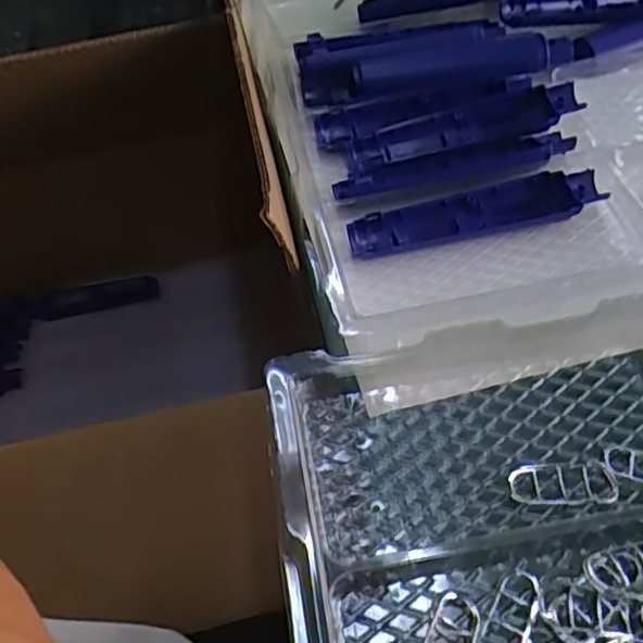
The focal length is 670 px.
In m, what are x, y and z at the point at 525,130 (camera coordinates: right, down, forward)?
(0.149, -0.140, 0.494)

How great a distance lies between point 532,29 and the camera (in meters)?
0.56

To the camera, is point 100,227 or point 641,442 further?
point 100,227

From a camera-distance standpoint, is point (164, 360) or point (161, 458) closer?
point (161, 458)

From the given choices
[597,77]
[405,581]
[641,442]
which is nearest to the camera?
[405,581]

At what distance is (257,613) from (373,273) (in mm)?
278

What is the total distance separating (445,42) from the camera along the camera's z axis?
1.854 ft

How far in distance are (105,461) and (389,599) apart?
282 millimetres

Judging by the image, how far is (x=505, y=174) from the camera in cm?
47.0

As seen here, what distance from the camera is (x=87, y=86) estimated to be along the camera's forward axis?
0.62m

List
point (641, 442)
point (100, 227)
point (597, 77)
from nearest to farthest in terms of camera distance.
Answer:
point (641, 442)
point (597, 77)
point (100, 227)

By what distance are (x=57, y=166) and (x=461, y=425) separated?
0.56 metres

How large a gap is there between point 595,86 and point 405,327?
0.30 m

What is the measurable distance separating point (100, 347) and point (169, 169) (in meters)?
0.24

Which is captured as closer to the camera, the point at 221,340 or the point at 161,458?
the point at 161,458

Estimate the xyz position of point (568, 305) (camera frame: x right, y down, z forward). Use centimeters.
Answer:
(14.9, -1.0, 40.6)

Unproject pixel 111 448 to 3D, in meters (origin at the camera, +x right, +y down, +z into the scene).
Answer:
(-0.162, 0.097, 0.518)

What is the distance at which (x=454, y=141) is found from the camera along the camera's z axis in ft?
1.62

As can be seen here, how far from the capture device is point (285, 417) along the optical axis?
348 millimetres

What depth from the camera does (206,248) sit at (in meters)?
0.87

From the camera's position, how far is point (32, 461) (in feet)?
1.68

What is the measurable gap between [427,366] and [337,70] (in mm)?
277

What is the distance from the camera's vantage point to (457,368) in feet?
1.25
